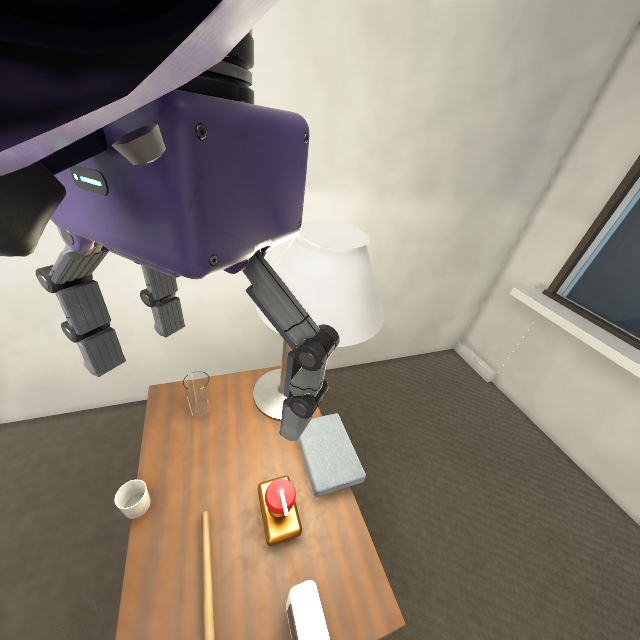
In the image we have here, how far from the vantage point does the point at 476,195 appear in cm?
166.2

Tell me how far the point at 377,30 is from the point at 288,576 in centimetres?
168.4

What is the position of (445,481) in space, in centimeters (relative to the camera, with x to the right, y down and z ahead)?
(69.2, 89.1, 159.6)

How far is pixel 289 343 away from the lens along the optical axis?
137mm

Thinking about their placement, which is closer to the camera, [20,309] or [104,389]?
[20,309]

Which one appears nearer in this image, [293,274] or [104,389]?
[293,274]

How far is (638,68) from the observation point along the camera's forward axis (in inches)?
54.68

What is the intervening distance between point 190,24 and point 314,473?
2.648 feet

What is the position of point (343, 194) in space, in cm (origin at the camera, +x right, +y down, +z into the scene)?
(11.3, -60.6, 139.6)

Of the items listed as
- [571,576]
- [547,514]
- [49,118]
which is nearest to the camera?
[49,118]

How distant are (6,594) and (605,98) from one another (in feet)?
11.209

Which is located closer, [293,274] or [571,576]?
[293,274]

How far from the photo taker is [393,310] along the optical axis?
2.012m

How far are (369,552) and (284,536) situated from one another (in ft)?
0.636

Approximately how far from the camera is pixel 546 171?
5.670 feet

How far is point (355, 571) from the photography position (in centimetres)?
61.1

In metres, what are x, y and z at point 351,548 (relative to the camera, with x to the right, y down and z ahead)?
(0.070, 0.507, 0.642)

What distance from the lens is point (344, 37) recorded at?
3.436 feet

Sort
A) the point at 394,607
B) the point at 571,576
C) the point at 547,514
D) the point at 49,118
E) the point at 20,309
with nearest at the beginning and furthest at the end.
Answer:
the point at 49,118 < the point at 394,607 < the point at 20,309 < the point at 571,576 < the point at 547,514

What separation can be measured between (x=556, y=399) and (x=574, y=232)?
1041 millimetres

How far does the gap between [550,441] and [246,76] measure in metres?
2.537

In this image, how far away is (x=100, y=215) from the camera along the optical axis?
10.7cm

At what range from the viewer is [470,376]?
231.4 cm
